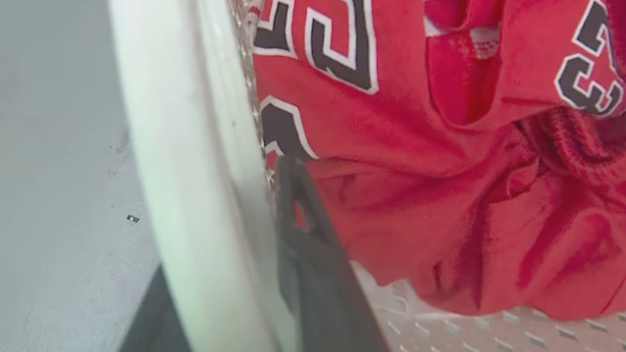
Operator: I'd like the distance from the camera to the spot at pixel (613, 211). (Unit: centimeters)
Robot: Close to 19.8 cm.
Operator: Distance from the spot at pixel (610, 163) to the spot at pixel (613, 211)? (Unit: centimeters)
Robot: Estimated: 2.4 cm.
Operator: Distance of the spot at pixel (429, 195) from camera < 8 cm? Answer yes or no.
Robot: no
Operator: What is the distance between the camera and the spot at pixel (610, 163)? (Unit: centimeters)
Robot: 18.5 cm or so.
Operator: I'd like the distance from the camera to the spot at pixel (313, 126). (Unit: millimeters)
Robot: 184 mm or so.
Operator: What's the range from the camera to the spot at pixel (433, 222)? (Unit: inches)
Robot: Roughly 7.8 in.
